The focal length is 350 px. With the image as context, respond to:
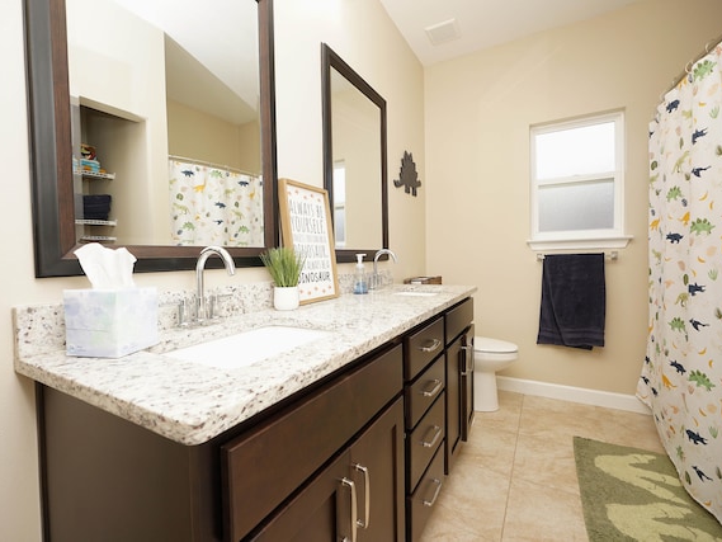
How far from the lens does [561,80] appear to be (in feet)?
8.09

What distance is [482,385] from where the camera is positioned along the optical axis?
7.72ft

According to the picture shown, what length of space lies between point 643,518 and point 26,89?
2.33 metres

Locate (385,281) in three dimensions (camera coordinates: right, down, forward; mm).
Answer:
(143, 63, 2144)

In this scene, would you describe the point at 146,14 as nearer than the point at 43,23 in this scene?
No

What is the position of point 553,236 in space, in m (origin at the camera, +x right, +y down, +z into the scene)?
(1.38, -0.25, 2.55)

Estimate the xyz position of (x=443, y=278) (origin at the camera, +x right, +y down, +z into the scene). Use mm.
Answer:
(676, 64, 2910)

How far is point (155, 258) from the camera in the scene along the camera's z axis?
0.90m

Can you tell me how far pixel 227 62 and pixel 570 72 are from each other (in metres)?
2.38

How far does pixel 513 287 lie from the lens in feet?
8.69

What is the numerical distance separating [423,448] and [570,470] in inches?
40.3

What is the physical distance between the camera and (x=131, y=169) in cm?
87

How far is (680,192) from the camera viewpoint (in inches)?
66.6

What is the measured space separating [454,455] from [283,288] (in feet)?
3.61

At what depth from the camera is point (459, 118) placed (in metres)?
2.80

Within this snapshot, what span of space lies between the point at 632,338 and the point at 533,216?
102 cm

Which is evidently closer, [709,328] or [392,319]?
[392,319]

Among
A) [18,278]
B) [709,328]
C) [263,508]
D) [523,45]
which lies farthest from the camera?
[523,45]

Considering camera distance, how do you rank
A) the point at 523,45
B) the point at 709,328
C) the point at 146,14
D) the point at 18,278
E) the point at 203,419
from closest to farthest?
the point at 203,419 → the point at 18,278 → the point at 146,14 → the point at 709,328 → the point at 523,45

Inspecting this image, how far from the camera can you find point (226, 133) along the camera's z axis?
115 cm

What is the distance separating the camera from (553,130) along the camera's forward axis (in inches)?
101

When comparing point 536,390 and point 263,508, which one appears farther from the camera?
point 536,390

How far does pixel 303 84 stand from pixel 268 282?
34.3 inches
